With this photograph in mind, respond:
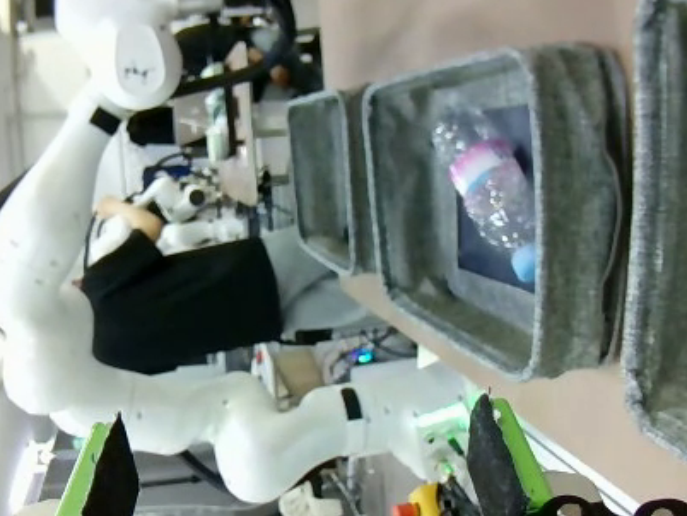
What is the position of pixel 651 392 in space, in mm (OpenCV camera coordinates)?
(159, 67, 289)

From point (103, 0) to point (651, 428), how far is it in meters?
0.592

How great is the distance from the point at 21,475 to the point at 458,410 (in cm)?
406.0

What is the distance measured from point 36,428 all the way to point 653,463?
16.959ft

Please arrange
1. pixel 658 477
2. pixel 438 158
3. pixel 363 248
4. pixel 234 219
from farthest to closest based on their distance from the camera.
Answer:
pixel 234 219 > pixel 363 248 > pixel 438 158 > pixel 658 477

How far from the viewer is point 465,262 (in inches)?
24.27

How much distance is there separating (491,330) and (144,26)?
0.447 meters

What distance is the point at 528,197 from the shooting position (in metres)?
0.482

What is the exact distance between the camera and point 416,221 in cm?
64.5

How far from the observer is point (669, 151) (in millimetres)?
280

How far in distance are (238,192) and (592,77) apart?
2.200 metres

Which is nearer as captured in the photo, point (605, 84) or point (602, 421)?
point (605, 84)

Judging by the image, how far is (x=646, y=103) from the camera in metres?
0.275

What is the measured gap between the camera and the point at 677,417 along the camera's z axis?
272 millimetres

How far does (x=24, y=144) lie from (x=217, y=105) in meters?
4.041

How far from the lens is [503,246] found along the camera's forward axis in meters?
0.494

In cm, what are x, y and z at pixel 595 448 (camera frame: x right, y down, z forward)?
(19.8, 14.6, 44.6)

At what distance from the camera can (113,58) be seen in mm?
580

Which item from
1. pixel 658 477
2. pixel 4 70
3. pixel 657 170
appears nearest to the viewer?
pixel 657 170

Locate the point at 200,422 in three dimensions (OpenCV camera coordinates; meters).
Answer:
(-0.206, 0.243, 0.881)

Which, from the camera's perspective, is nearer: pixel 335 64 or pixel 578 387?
pixel 578 387

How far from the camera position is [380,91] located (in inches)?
23.16

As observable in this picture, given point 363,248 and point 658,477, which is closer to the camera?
point 658,477
